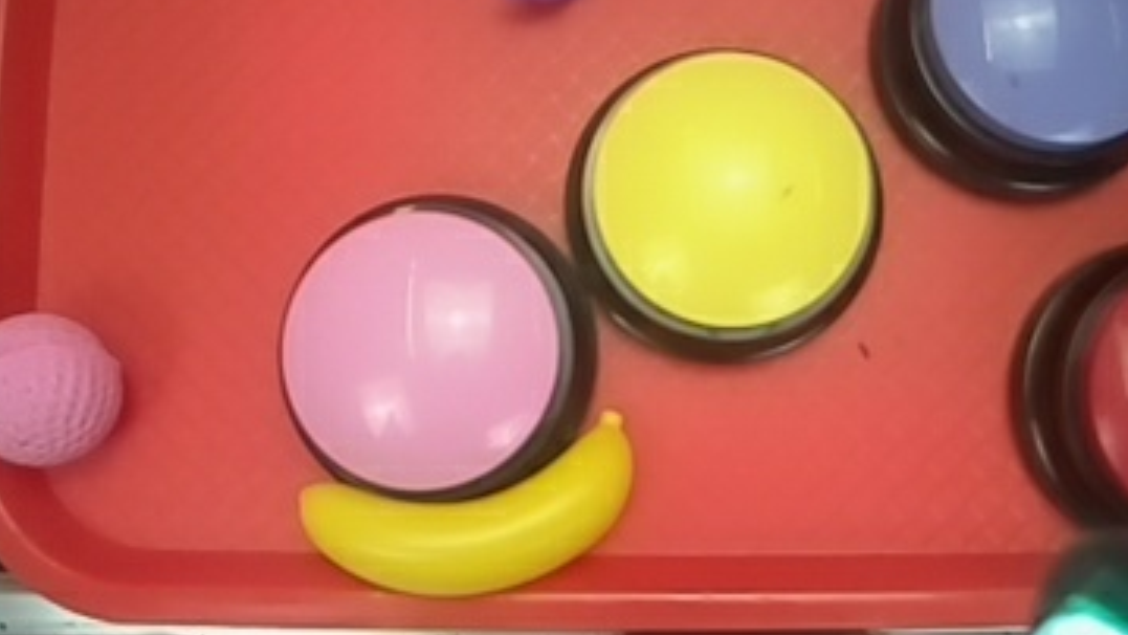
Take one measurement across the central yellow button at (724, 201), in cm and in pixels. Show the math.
Real size ≈ 7.8 cm
Edges: (724, 51), (724, 359)
Apparent size = 359 − 51 = 308 px
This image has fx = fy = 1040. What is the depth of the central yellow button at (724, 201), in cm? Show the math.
Distance from the camera = focal length × real size ÷ apparent size = 1040 × 7.8 ÷ 308 = 26.3 cm
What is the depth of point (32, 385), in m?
0.254
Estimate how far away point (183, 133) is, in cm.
28.9
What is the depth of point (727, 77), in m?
0.261
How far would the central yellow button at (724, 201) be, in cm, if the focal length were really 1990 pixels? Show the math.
Distance from the camera = focal length × real size ÷ apparent size = 1990 × 7.8 ÷ 308 = 50.4 cm
